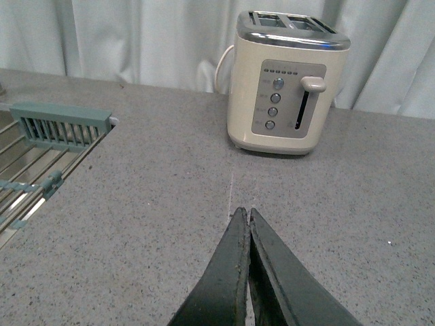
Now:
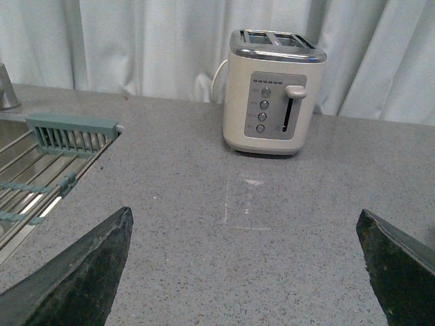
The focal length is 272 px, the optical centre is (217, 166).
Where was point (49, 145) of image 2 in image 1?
[37, 137]
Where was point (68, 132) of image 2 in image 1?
[57, 123]
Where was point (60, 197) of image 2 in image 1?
[44, 199]
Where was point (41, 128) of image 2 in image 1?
[28, 119]
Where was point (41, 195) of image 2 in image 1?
[25, 195]
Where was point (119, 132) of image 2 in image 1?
[112, 125]
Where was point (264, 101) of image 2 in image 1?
[275, 94]
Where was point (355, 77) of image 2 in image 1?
[374, 67]
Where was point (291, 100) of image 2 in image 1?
[306, 93]
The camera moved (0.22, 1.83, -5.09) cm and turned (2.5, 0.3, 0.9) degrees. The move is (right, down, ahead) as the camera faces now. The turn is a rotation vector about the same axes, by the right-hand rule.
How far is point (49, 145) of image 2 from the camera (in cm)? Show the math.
Same point in image 1: (37, 137)
Lens distortion: small
Corrected for the turn = (37, 137) rotated by (-2.5, -0.3, -0.9) degrees = (35, 152)
Parallax in x = 35 - 49 = -14 px
Pixels from centre = 35 - 217 = -182 px
Depth = (focal length * move right - pixels from centre * move ahead) / parallax = (272 * 0.22 - (-182) * (-5.09)) / (-14) = (59.84 - 926.38) / (-14) = -866.54 / (-14) = 61.9 cm
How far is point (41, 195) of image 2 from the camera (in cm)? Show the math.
Same point in image 1: (25, 195)
Lens distortion: small
Corrected for the turn = (25, 195) rotated by (-2.5, -0.3, -0.9) degrees = (22, 210)
Parallax in x = 22 - 41 = -19 px
Pixels from centre = 22 - 217 = -195 px
Depth = (focal length * move right - pixels from centre * move ahead) / parallax = (272 * 0.22 - (-195) * (-5.09)) / (-19) = (59.84 - 992.55) / (-19) = -932.71 / (-19) = 49.1 cm
